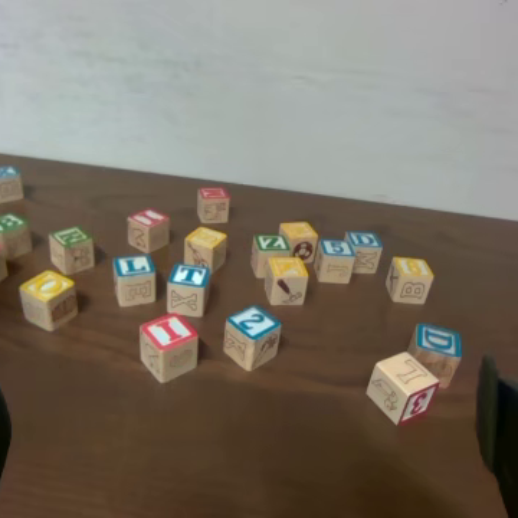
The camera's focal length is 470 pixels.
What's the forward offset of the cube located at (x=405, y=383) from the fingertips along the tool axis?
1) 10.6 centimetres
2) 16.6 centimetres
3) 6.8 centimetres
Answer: 2
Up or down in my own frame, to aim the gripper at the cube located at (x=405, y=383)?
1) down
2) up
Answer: 1
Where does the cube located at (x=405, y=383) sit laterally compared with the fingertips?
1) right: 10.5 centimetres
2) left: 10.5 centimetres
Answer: 1
